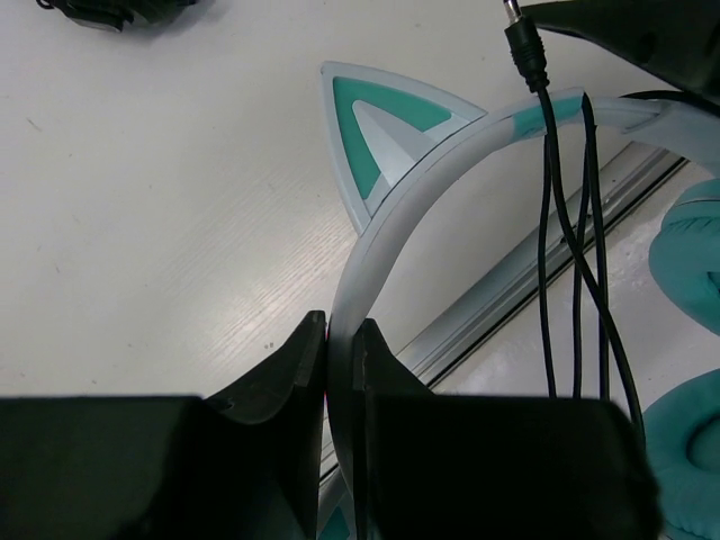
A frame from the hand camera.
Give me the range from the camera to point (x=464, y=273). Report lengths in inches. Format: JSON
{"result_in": 15.1}
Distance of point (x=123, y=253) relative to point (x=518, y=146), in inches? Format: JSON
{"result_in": 14.3}
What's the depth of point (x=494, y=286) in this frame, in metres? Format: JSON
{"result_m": 0.383}
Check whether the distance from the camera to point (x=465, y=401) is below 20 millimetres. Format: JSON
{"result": false}
